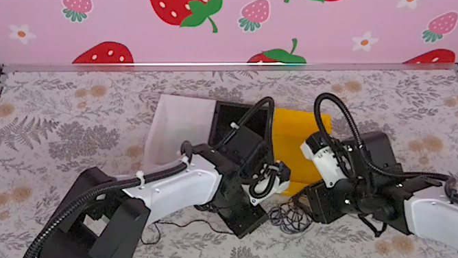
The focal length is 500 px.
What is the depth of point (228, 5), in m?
1.15
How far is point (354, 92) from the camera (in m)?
1.20
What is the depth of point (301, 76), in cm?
122.5
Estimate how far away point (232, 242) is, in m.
0.95
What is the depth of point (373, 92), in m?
1.19
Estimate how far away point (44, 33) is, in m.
1.20
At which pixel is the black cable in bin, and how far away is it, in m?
(234, 147), 0.802 m
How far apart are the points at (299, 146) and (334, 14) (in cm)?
42.2
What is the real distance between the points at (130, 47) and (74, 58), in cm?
15.0
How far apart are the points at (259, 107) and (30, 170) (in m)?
0.52
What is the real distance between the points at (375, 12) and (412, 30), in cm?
11.7
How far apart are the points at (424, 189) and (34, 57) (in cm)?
94.7
